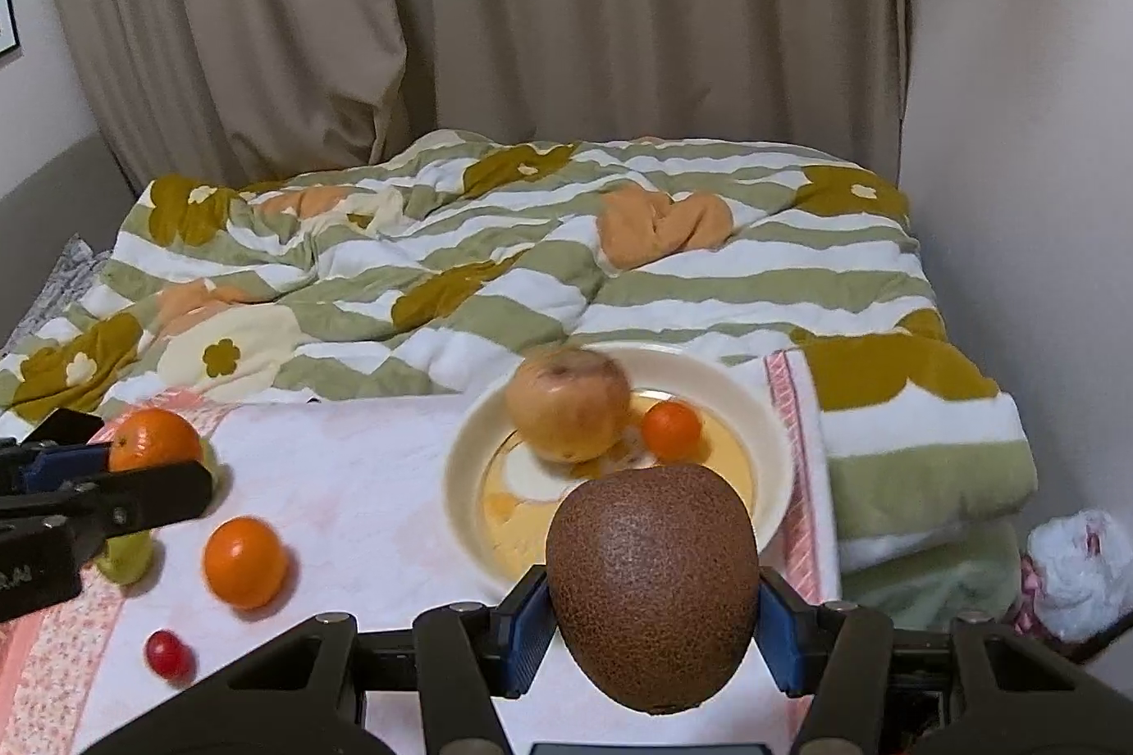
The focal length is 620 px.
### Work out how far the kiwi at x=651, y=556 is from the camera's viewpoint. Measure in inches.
4.7in

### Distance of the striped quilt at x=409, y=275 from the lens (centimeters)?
88.9cm

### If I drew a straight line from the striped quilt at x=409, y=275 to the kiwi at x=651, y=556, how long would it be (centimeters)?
89.6cm

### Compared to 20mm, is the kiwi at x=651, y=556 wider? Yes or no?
yes

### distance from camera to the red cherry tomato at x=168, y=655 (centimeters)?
26.8cm

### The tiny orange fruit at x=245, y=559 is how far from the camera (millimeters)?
298mm

